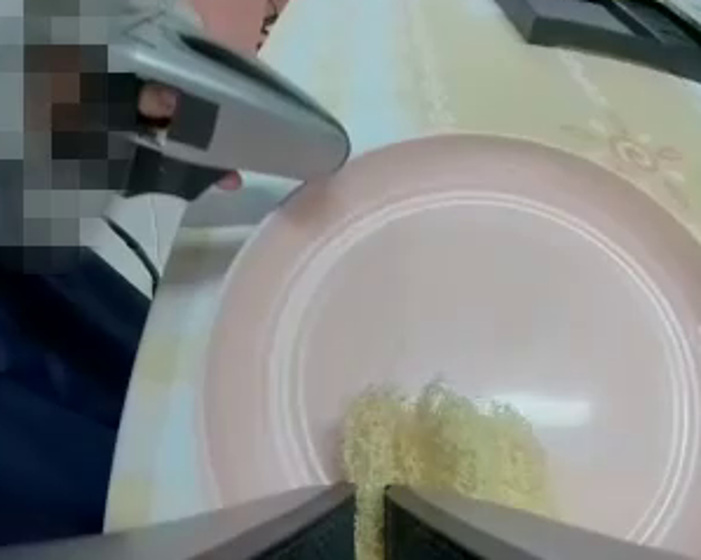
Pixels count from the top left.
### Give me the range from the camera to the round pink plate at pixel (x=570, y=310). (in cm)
Somewhere near 15.8 cm.

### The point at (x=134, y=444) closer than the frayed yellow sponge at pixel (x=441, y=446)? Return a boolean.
False

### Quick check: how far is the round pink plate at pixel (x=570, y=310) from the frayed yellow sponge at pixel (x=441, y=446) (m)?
0.101 m

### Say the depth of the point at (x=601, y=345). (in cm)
The camera is 14.6 cm from the point at (x=601, y=345).

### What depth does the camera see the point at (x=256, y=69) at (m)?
Around 0.156 m.

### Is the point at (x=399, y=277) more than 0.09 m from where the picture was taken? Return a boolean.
True

